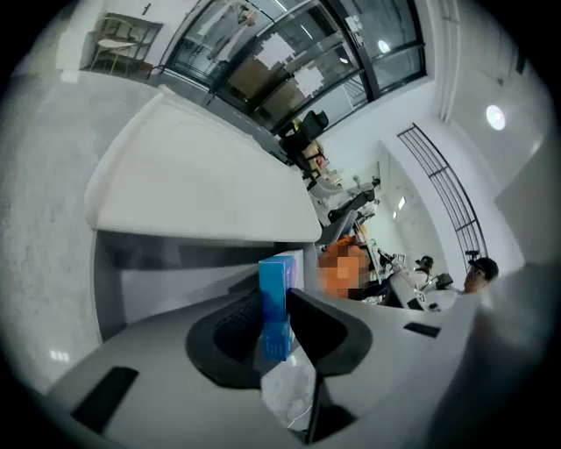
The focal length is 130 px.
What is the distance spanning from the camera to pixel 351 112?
2.288m

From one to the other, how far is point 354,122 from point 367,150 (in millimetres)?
1220

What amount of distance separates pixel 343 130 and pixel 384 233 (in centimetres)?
465.3

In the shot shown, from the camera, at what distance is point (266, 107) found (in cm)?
204.5

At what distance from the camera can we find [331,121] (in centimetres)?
255.3

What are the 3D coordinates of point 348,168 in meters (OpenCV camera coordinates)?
(2.277, -1.817, 3.759)

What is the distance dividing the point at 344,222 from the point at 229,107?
2.620 meters

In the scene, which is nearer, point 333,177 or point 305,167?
point 305,167

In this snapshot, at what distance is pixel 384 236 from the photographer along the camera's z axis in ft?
15.758

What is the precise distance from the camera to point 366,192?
1.680 meters

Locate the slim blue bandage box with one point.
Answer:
[278, 279]

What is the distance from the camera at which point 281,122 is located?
7.932 feet

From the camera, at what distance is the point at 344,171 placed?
12.670 feet

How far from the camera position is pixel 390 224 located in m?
4.658

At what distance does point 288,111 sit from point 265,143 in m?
0.937

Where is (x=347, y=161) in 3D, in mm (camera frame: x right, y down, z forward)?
(2087, -1894, 3449)

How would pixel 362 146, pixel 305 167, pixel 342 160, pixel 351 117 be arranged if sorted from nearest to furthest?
pixel 305 167
pixel 351 117
pixel 362 146
pixel 342 160

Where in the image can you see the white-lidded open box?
[175,277]

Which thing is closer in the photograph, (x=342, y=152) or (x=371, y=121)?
(x=371, y=121)
